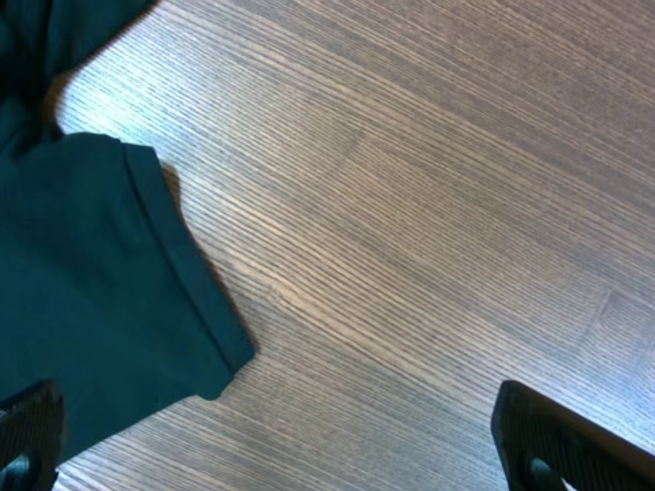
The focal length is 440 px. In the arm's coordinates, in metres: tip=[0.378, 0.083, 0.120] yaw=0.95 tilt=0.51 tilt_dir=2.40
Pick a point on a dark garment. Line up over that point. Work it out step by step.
Dark garment: at (29, 278)
Spot straight below the gripper: (262, 324)
Offset right in the image ≈ -0.110 m
Offset up in the image ≈ 0.022 m
Image right, in the arm's axes = (cos(yaw), sin(yaw)) = (cos(0.95), sin(0.95)) = (0.582, 0.813)
Image up, in the arm's axes = (-sin(yaw), cos(yaw)) = (-0.813, 0.582)
Move = offset right × image right + offset up × image up = -0.110 × (0.582, 0.813) + 0.022 × (-0.813, 0.582) = (-0.082, -0.077) m
New position = tip + move = (0.378, 0.083) + (-0.082, -0.077) = (0.296, 0.006) m
Length of the move = √((-0.082)² + (-0.077)²) = 0.112 m
Lined up before the move (within 0.02 m)? 0.112 ≥ 0.02, so no
